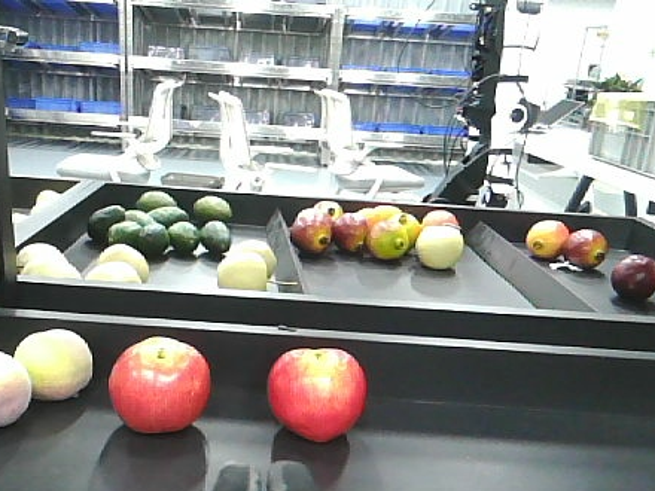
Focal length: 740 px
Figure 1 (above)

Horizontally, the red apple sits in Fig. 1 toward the left.
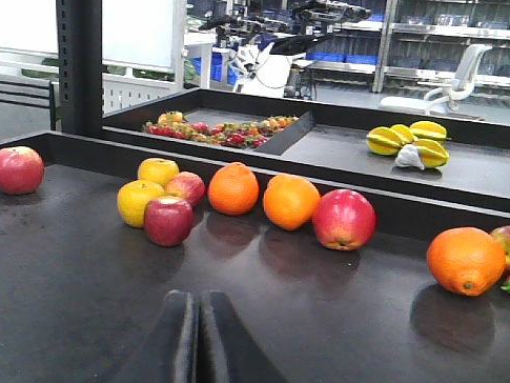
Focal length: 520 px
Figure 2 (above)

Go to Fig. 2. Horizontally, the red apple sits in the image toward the right.
